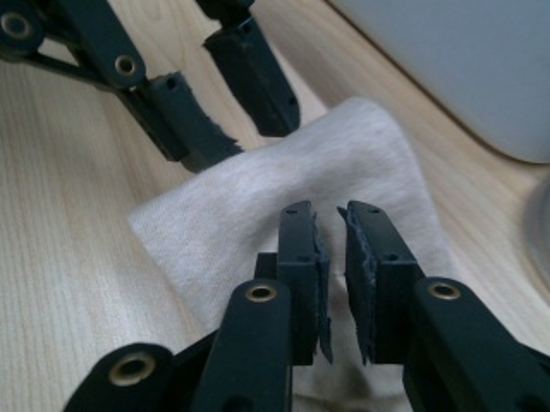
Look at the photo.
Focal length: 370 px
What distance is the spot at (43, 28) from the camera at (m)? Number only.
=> 0.087
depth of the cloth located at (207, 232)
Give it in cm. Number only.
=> 8.9
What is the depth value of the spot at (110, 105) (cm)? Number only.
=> 18.2
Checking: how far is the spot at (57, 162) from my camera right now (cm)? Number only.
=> 16.5
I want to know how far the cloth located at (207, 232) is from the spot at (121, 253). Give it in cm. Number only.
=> 6.7
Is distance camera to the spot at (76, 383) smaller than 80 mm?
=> No
